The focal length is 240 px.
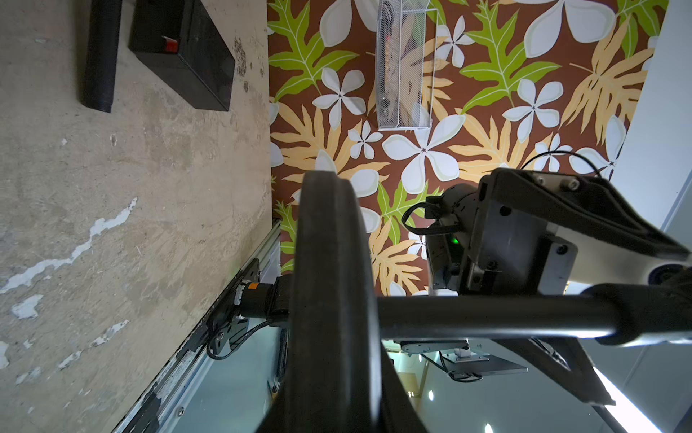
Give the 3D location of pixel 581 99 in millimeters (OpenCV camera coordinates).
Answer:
(611, -274, 621)

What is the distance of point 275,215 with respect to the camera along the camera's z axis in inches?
30.12

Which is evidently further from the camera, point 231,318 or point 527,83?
point 527,83

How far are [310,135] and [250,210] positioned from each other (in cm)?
27.8

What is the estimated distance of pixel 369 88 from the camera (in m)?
0.645

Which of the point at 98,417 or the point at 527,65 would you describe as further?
the point at 527,65

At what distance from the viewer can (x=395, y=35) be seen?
0.550 metres

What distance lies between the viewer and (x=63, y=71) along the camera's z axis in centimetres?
17.2

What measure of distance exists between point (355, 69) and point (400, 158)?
250 millimetres

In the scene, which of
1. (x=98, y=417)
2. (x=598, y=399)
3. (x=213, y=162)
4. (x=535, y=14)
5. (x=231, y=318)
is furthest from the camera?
(x=535, y=14)

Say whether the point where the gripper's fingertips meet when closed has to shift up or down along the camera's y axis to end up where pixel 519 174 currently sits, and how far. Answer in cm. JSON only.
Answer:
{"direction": "up", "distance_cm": 7.2}

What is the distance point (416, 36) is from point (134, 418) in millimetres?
814

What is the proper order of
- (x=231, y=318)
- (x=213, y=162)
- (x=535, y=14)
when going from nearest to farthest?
(x=213, y=162) → (x=231, y=318) → (x=535, y=14)

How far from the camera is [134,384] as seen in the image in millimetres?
254

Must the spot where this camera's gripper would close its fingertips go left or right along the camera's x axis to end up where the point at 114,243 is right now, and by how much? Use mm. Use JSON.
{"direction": "left", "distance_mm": 209}

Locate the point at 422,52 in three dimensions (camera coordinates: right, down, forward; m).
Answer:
(0.199, -0.379, 0.612)

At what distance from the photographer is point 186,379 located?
1.118 ft

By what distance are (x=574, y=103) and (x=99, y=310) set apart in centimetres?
97.2

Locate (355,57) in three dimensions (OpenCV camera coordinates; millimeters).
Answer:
(31, -376, 629)

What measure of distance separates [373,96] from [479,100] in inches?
10.95

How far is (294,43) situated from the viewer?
0.629 meters

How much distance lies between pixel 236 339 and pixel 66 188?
39.0 cm

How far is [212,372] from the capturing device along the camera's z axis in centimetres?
41.2

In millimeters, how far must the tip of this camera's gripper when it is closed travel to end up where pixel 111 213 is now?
245

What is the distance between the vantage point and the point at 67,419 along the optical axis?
0.192m

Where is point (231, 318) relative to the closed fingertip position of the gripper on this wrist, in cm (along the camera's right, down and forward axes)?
(-20.6, 13.1, 34.9)
